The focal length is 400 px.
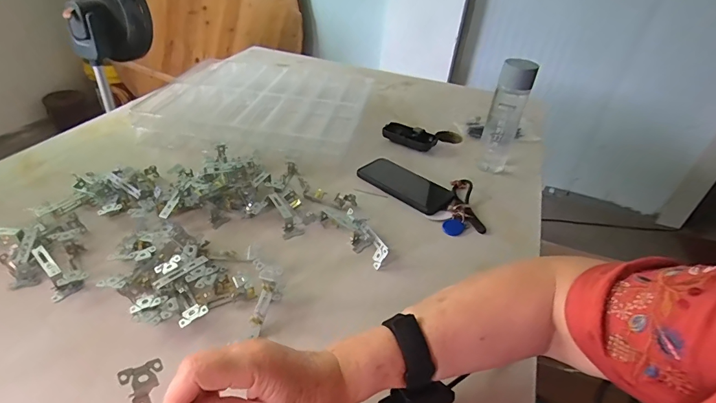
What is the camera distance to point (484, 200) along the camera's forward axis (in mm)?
723

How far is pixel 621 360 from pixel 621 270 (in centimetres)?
6.7

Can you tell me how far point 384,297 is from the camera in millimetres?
528

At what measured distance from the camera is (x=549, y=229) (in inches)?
84.38

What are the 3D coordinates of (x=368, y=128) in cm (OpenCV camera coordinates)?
(2.0, -15.1, 83.6)

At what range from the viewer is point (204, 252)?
1.771 feet

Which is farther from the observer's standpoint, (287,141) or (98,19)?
(98,19)

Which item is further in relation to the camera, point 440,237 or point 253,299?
point 440,237

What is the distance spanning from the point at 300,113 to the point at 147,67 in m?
1.821

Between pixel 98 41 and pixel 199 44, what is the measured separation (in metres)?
0.765

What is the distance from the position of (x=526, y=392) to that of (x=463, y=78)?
1769 mm

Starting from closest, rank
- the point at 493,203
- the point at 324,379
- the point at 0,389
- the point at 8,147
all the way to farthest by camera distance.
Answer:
the point at 324,379
the point at 0,389
the point at 493,203
the point at 8,147

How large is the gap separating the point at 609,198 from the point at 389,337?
7.980 feet

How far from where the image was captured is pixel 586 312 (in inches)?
12.41

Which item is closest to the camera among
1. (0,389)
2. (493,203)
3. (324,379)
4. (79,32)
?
(324,379)

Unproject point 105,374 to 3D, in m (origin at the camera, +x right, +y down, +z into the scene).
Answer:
(-0.262, 0.179, 0.393)

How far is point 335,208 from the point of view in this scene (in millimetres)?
653

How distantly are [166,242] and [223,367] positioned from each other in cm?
32.0

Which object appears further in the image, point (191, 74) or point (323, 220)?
point (191, 74)

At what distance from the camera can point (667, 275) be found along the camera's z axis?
29.8cm

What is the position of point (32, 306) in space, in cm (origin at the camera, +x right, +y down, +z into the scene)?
(-39.0, 12.6, 45.1)

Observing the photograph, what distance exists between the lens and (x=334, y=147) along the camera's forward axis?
2.381 ft

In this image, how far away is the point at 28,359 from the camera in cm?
39.8
